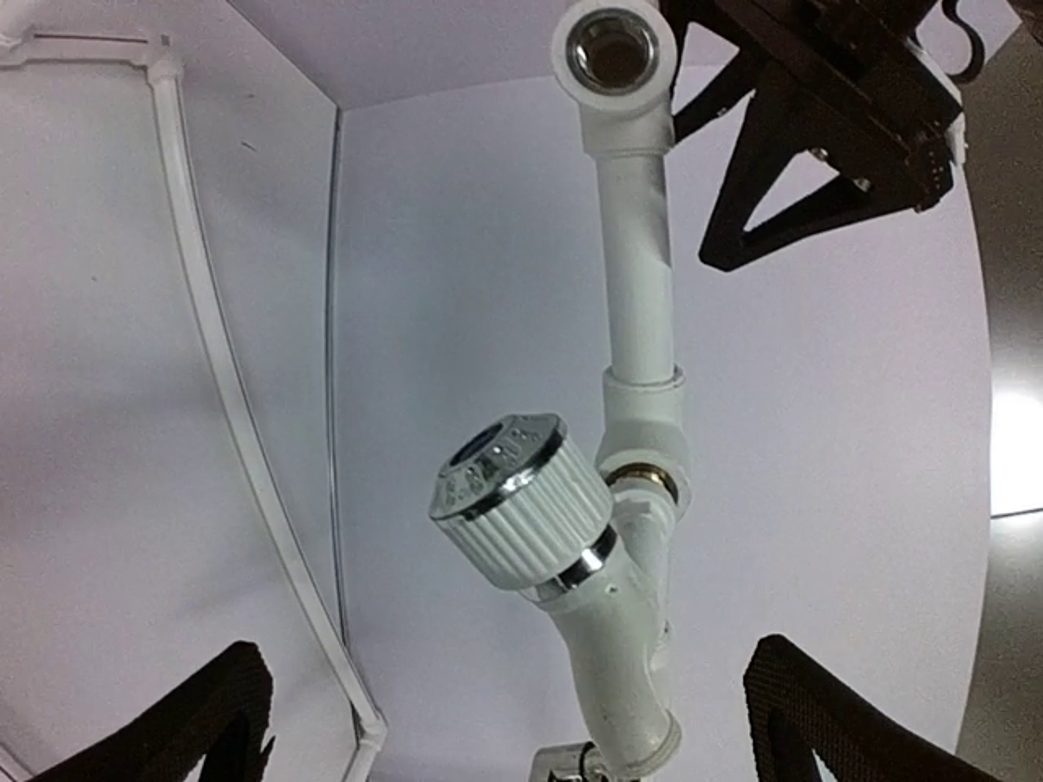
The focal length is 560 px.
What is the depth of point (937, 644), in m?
0.582
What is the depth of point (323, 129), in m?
0.699
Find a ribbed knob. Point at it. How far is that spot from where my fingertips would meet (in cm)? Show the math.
Where the fingertips would meet: pixel (522, 673), depth ≈ 9.4 cm
Ribbed knob: pixel (519, 500), depth ≈ 11.9 cm
Ahead = object depth − fingertip depth = 11.9 − 9.4 = 2.5 cm
Right of the fingertips ≈ 0.0 cm
Down from the fingertips ≈ -2.8 cm
Straight-line distance = √(ahead² + right² + down²) = √(2.5² + 0.0² + (-2.8)²) = 3.8 cm
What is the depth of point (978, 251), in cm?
58.8
